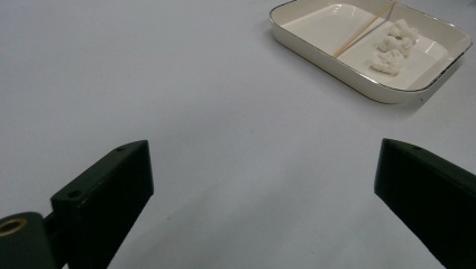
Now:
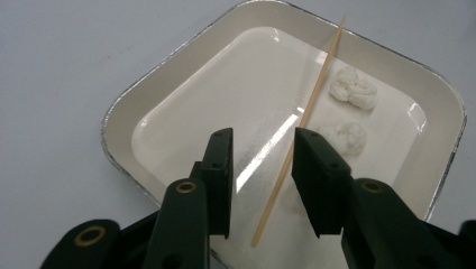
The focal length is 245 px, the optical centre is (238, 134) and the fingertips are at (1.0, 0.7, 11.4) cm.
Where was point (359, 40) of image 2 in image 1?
[405, 9]
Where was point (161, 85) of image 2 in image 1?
[294, 11]
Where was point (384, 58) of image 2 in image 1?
[419, 18]
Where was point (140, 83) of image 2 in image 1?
[289, 4]
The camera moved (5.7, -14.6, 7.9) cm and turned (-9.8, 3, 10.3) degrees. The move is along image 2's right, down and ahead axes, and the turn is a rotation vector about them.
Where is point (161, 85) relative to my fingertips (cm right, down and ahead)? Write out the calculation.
Same point in image 1: (294, 11)
Lens distortion: small
With the camera's turn undone = (294, 11) rotated by (9.8, -3, -10.3) degrees = (257, -54)
Disparity in y = -54 − 85 = -139 px
Pixels from centre = -54 − 134 = -188 px
Depth = (focal length × move down − pixels from centre × move ahead) / disparity = (245 × (-14.6) − (-188) × 7.9) / (-139) = (-3577 − (-1485.2)) / (-139) = -2091.8 / (-139) = 15.0 cm
Right of the camera = (x − centre x) × depth / focal length = (161 − 238) × 15.0 / 245 = -4.7 cm
Down from the camera = (y − centre y) × depth / focal length = (85 − 134) × 15.0 / 245 = -3.0 cm
Offset = (right, down, depth) − fingertips = (-4.7, -3.0, 15.0) − (1.0, 0.7, 11.4) = (-5.7, -3.7, 3.6) cm
Would closing now pinch that exact spot? no
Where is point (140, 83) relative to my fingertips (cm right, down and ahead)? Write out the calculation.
Same point in image 1: (289, 4)
Lens distortion: small
With the camera's turn undone = (289, 4) rotated by (9.8, -3, -10.3) degrees = (250, -61)
Disparity in y = -61 − 83 = -144 px
Pixels from centre = -61 − 134 = -195 px
Depth = (focal length × move down − pixels from centre × move ahead) / disparity = (245 × (-14.6) − (-195) × 7.9) / (-144) = (-3577 − (-1540.5)) / (-144) = -2036.5 / (-144) = 14.1 cm
Right of the camera = (x − centre x) × depth / focal length = (140 − 238) × 14.1 / 245 = -5.6 cm
Down from the camera = (y − centre y) × depth / focal length = (83 − 134) × 14.1 / 245 = -2.9 cm
Offset = (right, down, depth) − fingertips = (-5.6, -2.9, 14.1) − (1.0, 0.7, 11.4) = (-6.6, -3.6, 2.7) cm
Would closing now pinch that exact spot? no
